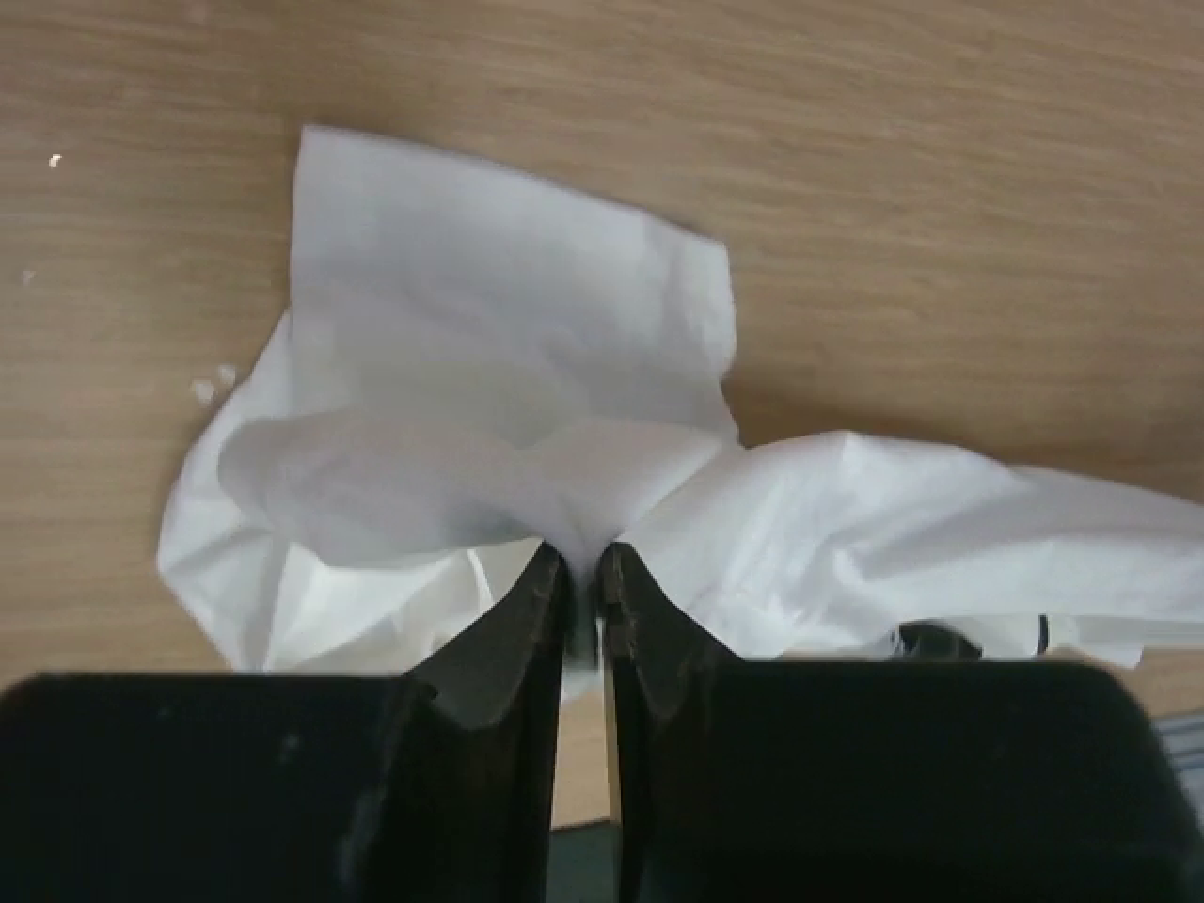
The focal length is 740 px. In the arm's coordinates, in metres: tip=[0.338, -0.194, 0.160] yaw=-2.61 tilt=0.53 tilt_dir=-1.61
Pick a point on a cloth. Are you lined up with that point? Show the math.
Cloth: pixel (491, 360)
Going straight down, the gripper lands at: (472, 343)
Gap right in the picture ≈ 0.006 m
Gap up in the picture ≈ -0.007 m
Picture right, in the arm's axes = (cos(yaw), sin(yaw)) = (cos(-2.61), sin(-2.61)) = (-0.862, -0.507)
Picture up, in the arm's axes = (-sin(yaw), cos(yaw)) = (0.507, -0.862)
Move = gap right * picture right + gap up * picture up = 0.006 * (-0.862, -0.507) + (-0.007) * (0.507, -0.862) = (-0.009, 0.003) m
New position = tip + move = (0.338, -0.194) + (-0.009, 0.003) = (0.329, -0.191) m
Length of the move = sqrt((-0.009)^2 + 0.003^2) = 0.009 m
Lined up (within 0.02 m)? 0.009 < 0.02, so yes
